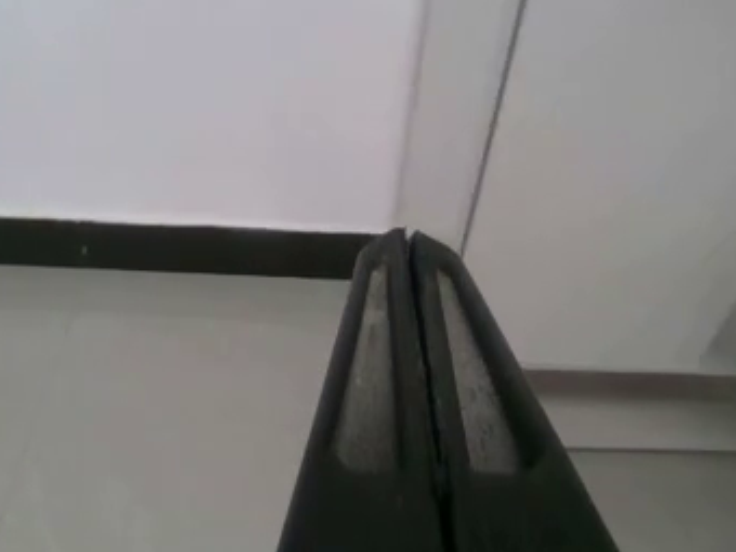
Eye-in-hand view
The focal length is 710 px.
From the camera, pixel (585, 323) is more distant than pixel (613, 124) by 110 mm.
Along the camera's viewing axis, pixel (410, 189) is 662 mm out.
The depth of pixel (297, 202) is 711 mm.
